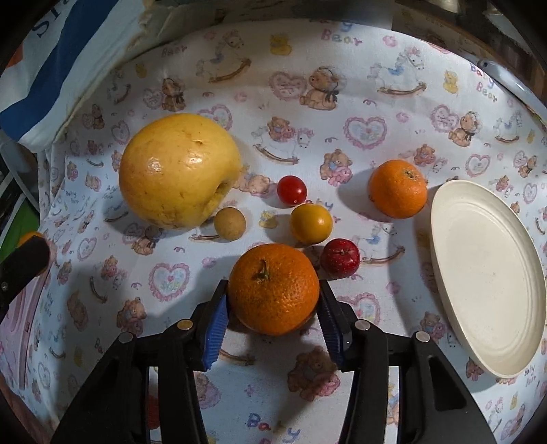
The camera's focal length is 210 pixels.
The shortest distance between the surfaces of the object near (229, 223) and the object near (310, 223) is 3 centimetres.
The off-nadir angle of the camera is 39 deg.
